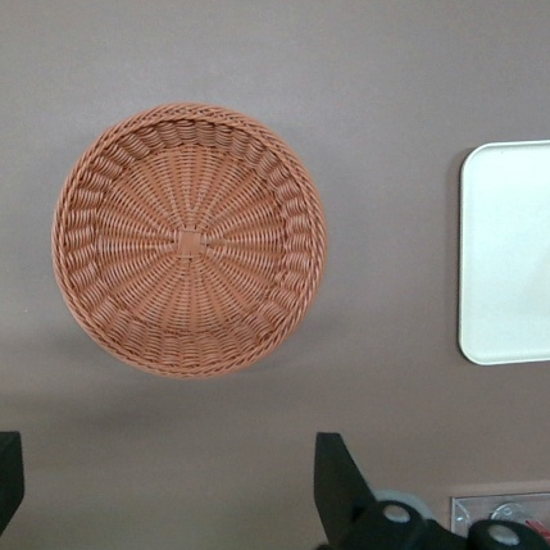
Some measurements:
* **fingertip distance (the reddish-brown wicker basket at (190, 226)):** 42.4 centimetres
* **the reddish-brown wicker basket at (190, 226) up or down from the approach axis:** up
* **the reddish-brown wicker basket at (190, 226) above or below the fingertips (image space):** above
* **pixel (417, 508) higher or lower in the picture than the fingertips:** lower
